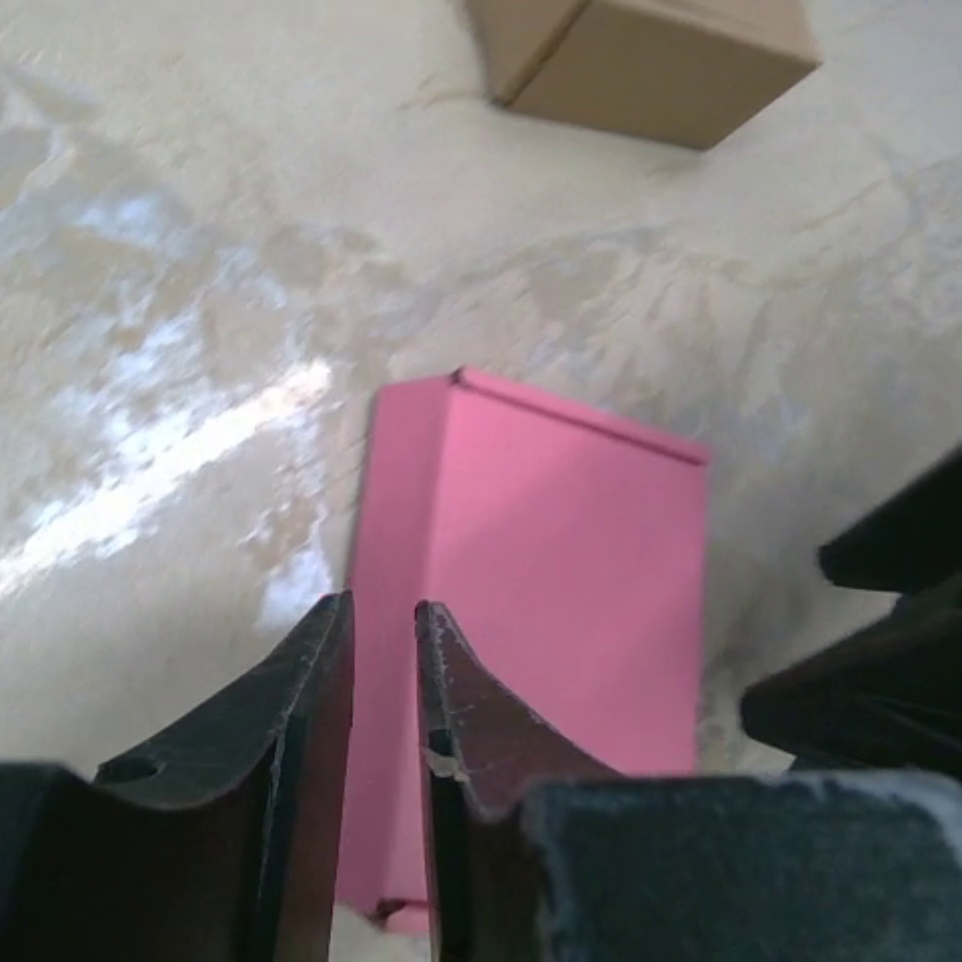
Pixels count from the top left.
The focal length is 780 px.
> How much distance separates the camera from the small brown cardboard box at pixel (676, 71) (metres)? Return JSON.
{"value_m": 0.247}
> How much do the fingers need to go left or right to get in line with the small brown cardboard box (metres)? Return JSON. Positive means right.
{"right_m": 0.089}
